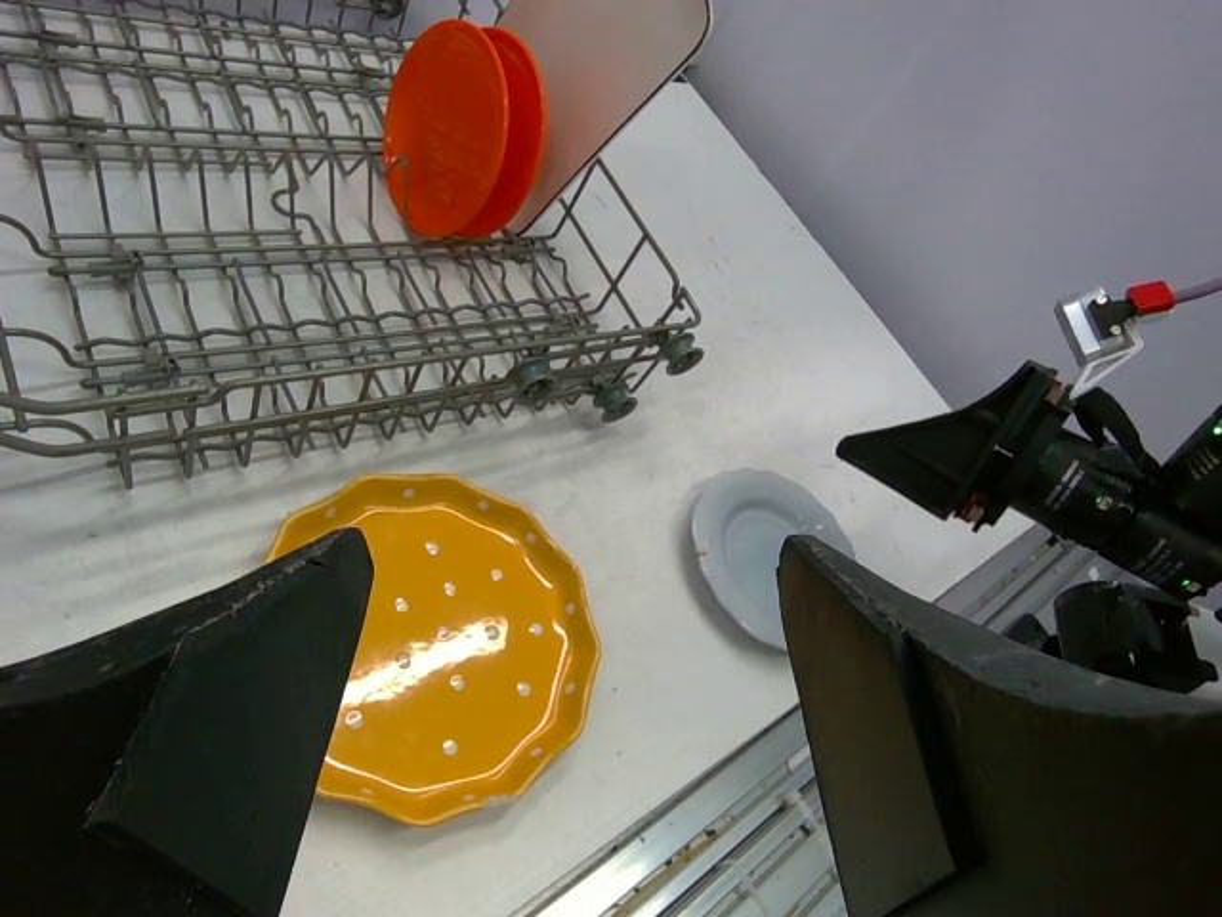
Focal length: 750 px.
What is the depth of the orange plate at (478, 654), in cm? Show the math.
Physical span ≈ 18.9 cm
Opposite edges: (407, 476), (478, 806)
Apparent span = √((478 − 407)² + (806 − 476)²) = 338 px
Depth = focal length × physical span / apparent span = 750 × 18.9 / 338 = 41.9 cm
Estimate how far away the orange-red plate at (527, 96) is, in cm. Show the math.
Physical span ≈ 12.7 cm
Opposite edges: (498, 227), (520, 39)
Apparent span = √((520 − 498)² + (227 − 39)²) = 189 px
Depth = focal length × physical span / apparent span = 750 × 12.7 / 189 = 50.4 cm
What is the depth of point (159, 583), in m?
0.381
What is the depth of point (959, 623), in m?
0.096
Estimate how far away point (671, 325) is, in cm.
51.0
